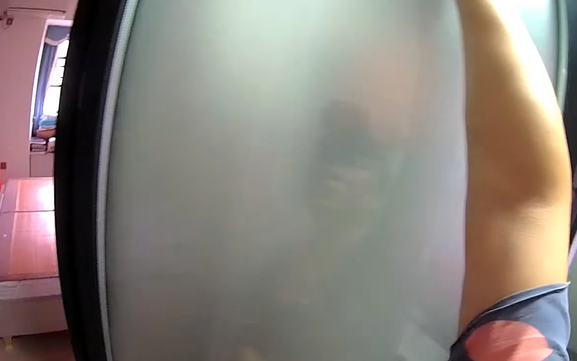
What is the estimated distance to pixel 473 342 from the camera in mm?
139

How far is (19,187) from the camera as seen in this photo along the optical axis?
2.037m

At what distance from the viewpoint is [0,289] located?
1030 mm

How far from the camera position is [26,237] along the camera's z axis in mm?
1416

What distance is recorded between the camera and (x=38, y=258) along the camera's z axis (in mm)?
1286

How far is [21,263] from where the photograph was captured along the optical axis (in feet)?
3.951

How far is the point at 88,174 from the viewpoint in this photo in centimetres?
34.9
